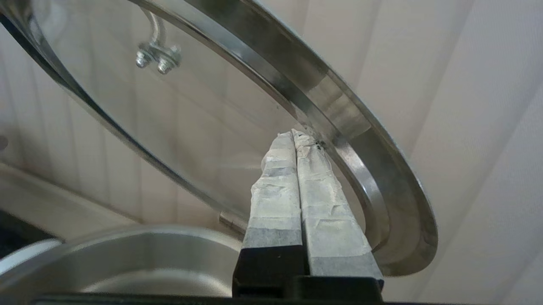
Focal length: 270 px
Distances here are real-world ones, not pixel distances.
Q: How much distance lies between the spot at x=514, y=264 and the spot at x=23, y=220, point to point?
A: Roughly 755 mm.
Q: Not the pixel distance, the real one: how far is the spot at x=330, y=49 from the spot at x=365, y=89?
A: Roughly 58 mm.
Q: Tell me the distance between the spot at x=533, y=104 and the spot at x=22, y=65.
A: Roughly 736 mm.
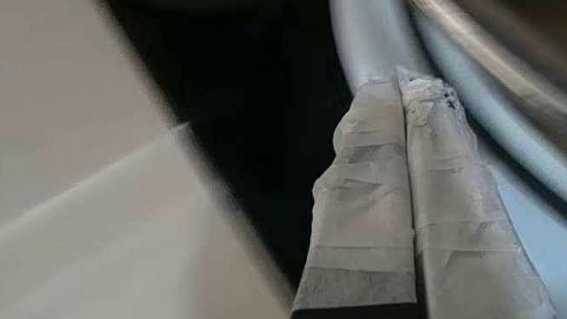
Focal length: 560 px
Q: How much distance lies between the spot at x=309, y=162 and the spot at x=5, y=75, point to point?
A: Roughly 218 mm.
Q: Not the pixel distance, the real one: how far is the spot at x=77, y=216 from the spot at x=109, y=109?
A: Roughly 69 mm.
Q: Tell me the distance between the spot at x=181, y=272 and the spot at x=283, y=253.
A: Roughly 49 mm.
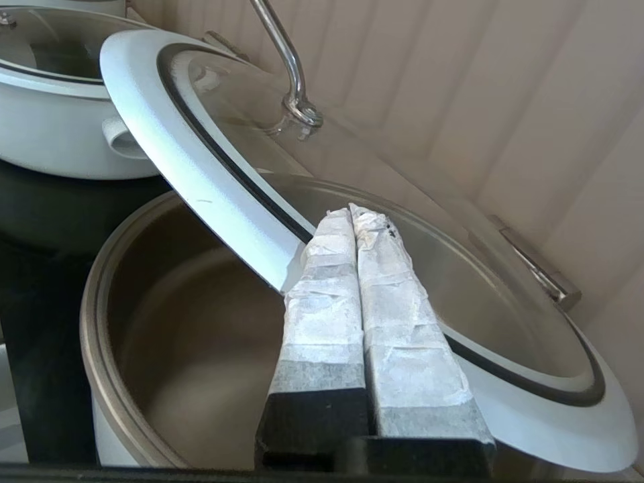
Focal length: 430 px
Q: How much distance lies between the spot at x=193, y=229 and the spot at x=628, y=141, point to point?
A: Roughly 358 mm.
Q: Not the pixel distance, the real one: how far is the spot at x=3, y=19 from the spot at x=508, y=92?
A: Roughly 616 mm.
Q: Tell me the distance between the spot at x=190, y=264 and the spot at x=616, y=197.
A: Roughly 360 mm.
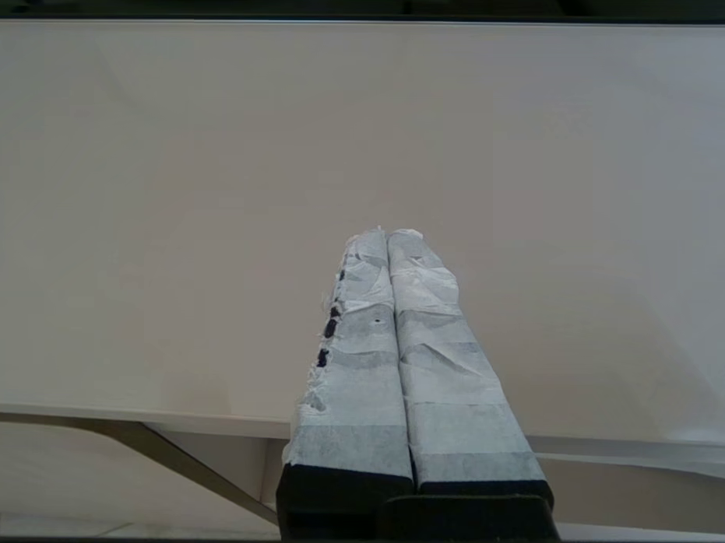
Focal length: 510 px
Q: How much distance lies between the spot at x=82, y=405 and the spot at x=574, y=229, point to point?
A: Roughly 252 mm.
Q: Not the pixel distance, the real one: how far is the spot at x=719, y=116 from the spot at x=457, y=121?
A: Roughly 157 mm.
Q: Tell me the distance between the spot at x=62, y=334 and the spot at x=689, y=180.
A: Roughly 336 mm.
